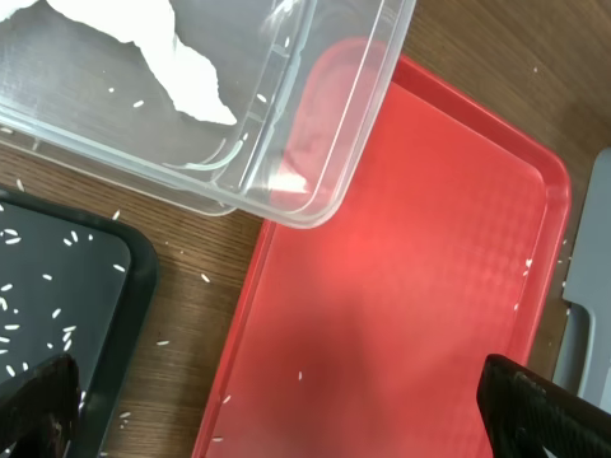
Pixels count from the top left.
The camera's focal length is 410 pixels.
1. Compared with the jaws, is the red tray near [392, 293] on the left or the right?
The answer is right.
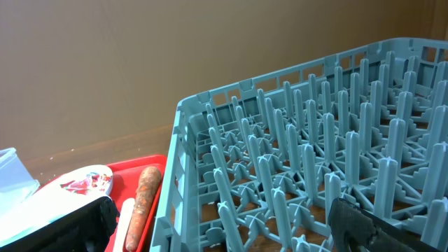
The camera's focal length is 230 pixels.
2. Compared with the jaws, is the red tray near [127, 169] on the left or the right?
The answer is left.
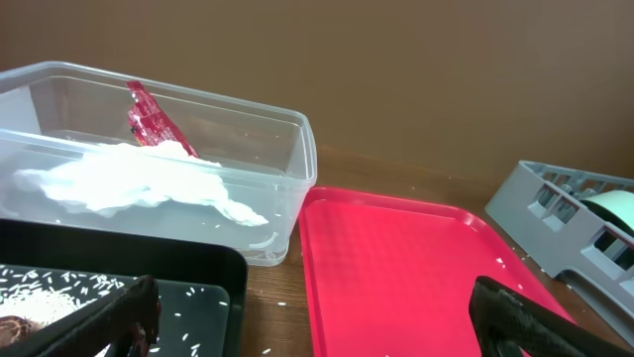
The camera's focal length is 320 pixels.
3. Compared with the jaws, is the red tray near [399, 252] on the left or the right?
The answer is right.
